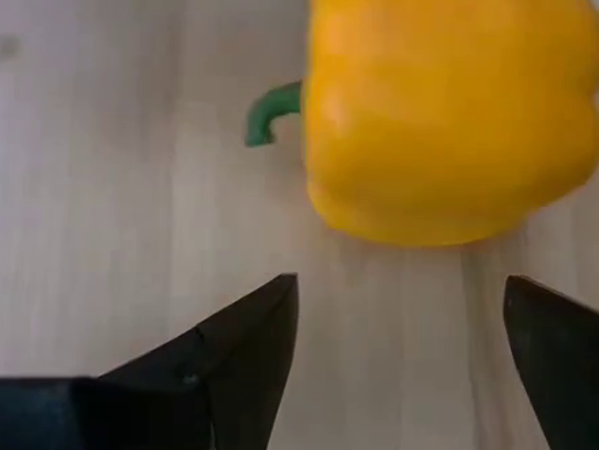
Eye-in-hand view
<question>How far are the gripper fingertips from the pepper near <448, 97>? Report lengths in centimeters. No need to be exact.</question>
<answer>5 centimeters.</answer>
